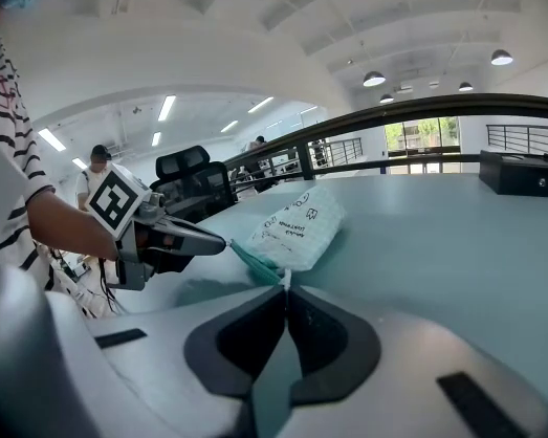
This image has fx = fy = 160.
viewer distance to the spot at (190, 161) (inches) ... 38
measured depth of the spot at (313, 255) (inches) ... 8
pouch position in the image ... (300, 224)
